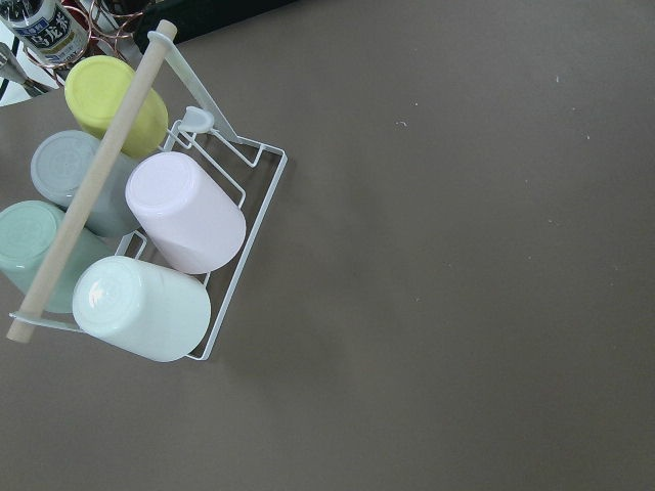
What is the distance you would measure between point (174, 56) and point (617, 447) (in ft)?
1.61

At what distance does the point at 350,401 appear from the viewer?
0.44 meters

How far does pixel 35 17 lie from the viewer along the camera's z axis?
1.667 ft

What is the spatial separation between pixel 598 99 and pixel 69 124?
582 mm

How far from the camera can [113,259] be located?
1.079 feet

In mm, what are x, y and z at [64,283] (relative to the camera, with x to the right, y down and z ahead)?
(-197, 27, 356)

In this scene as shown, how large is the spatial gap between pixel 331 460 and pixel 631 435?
261mm

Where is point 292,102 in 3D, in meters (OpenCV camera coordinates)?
(-0.040, -0.161, 0.526)

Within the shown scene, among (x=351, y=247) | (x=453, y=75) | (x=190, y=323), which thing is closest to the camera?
(x=190, y=323)

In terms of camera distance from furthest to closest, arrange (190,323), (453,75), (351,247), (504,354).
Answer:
1. (453,75)
2. (351,247)
3. (504,354)
4. (190,323)

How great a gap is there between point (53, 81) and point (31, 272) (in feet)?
1.33

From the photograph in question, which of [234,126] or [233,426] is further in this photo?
[234,126]

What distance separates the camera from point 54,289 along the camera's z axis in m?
0.33

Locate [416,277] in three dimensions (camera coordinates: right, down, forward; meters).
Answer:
(0.085, 0.029, 0.462)

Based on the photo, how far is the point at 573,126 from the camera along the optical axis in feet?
1.58

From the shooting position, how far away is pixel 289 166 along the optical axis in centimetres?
50.8

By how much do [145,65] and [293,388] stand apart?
303 mm

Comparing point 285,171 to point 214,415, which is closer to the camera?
point 214,415

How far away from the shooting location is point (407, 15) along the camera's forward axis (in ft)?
1.76

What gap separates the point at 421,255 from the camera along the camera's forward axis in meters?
0.47

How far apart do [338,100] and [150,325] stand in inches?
12.43

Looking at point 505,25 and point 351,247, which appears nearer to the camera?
point 351,247

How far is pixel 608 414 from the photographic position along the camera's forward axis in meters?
0.41
